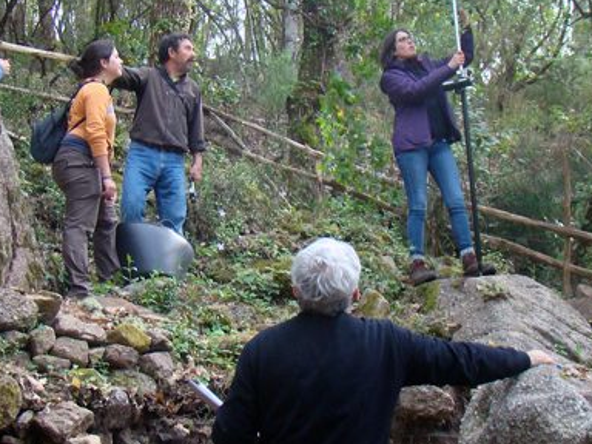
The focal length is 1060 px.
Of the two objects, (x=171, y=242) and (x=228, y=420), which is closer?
(x=228, y=420)

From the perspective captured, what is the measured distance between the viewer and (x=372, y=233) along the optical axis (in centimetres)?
953

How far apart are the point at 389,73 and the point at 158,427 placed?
3.28 meters

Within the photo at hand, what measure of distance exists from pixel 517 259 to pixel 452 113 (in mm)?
3668

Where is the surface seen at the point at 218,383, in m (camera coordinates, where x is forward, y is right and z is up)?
(5.38, -0.39, -0.81)

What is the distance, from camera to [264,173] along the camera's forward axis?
10.7 m

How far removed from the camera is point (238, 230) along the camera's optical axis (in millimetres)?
8968

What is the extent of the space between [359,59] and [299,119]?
41.8 inches

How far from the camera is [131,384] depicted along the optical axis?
16.6 feet

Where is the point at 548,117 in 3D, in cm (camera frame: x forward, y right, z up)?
(1178, 281, 116)

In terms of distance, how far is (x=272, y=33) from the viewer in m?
17.7

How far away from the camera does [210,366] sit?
18.3 ft

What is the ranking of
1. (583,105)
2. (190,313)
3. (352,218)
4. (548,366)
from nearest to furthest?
(548,366) < (190,313) < (352,218) < (583,105)

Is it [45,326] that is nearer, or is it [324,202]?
[45,326]

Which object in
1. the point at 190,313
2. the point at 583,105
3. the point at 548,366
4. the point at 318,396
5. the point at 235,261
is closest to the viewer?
the point at 318,396

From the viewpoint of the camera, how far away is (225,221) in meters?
9.04

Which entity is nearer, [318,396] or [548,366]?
[318,396]

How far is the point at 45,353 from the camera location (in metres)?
4.99

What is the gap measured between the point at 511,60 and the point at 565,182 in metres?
4.48

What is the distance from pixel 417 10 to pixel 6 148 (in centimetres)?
522

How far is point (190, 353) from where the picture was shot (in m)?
5.62

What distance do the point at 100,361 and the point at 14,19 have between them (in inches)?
385

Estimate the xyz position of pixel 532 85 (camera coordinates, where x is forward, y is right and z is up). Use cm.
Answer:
(1372, 308, 177)
